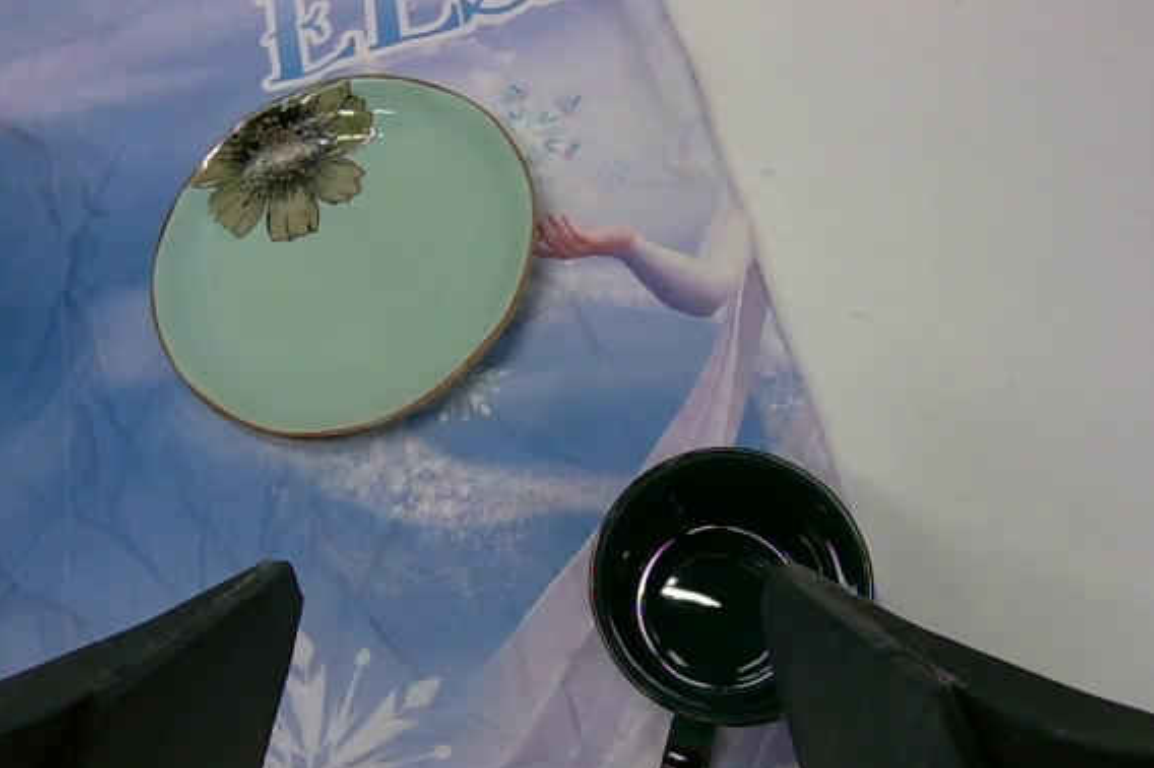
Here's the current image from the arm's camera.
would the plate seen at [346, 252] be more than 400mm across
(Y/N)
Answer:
N
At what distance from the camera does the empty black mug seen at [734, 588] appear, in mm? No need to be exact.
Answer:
323mm
